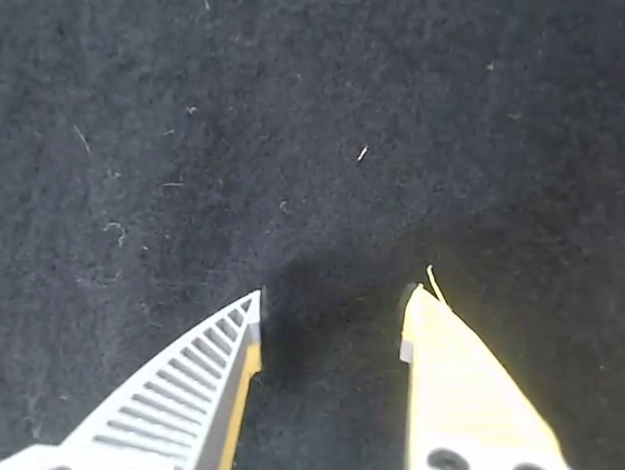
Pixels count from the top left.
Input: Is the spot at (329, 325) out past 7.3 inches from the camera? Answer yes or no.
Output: No.
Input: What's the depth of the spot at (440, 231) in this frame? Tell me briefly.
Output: About 5.2 inches.
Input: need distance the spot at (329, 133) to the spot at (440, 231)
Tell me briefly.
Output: Approximately 1.5 inches.
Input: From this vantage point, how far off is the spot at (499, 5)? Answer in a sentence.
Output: I'd estimate 5.1 inches.
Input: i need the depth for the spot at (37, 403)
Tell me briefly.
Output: Maybe 5.1 inches.
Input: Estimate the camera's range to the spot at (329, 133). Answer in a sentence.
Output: The spot at (329, 133) sits about 5.1 inches away.
